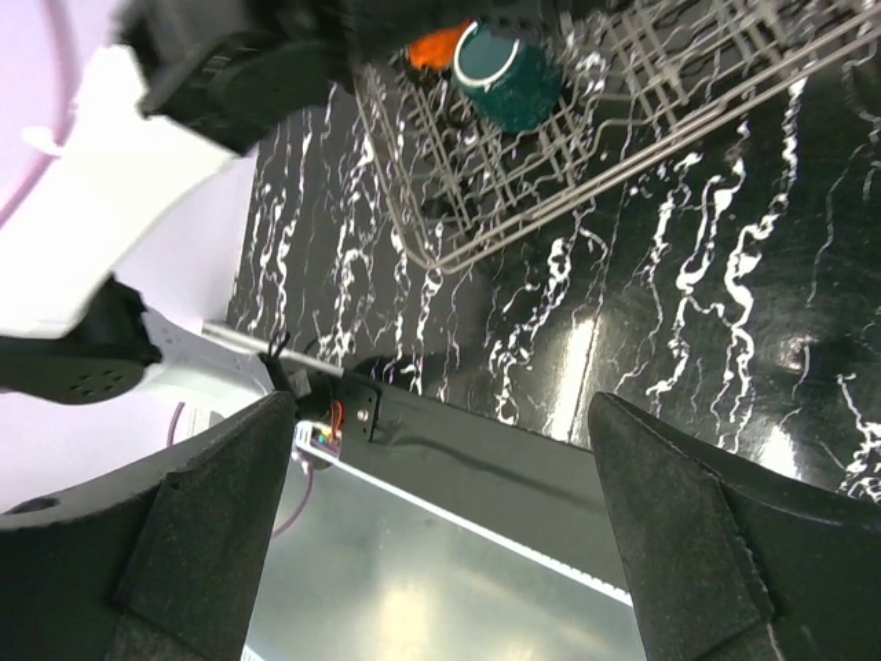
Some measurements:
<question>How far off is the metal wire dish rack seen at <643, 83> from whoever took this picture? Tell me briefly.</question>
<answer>Maybe 51.8 cm.</answer>
